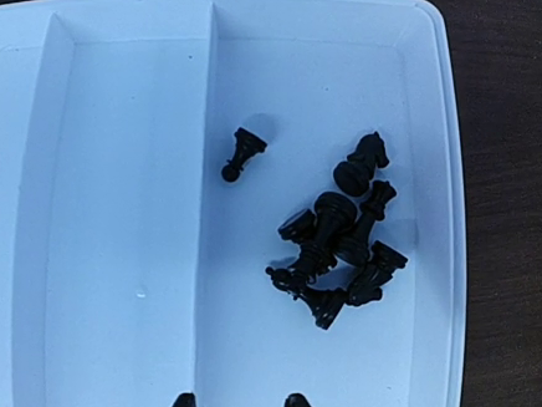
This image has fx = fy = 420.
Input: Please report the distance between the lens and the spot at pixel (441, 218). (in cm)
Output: 16.7 cm
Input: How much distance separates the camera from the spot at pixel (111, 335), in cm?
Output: 18.1 cm
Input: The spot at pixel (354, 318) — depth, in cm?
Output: 18.8 cm
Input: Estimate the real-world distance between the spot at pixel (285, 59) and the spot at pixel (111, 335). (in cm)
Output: 15.9 cm
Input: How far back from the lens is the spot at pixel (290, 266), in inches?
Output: 7.4 in
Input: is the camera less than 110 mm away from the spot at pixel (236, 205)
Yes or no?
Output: No
